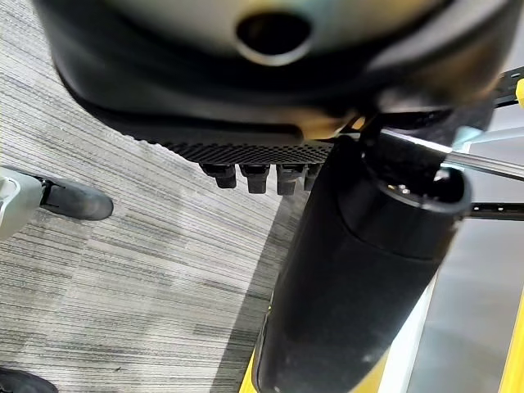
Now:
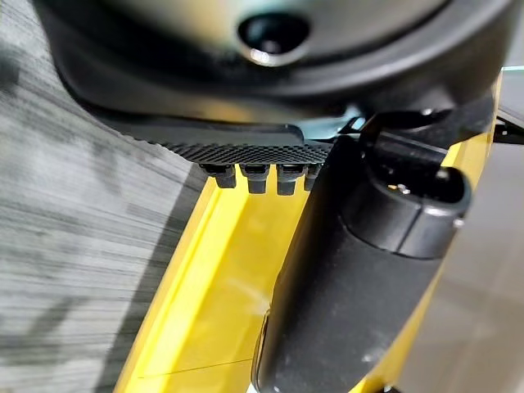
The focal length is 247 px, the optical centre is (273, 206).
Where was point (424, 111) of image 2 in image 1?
on the gripper
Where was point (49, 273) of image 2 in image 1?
out of view
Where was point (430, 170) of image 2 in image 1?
on the gripper
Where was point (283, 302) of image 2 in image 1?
on the gripper
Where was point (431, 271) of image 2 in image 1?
on the gripper
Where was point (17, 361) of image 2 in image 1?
out of view
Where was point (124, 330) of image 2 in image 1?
out of view
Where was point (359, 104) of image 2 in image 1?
on the gripper
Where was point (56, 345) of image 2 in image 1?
out of view
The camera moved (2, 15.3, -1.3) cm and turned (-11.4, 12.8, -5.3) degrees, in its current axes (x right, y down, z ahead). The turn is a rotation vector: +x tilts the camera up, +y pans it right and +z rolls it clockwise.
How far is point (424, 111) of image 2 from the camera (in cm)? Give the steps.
Same point in image 1: it moves with the camera, so can't triangulate
Depth ≈ 5.4 cm
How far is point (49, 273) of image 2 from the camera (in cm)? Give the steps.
Same point in image 1: out of view, so can't triangulate
Depth ≈ 52.9 cm
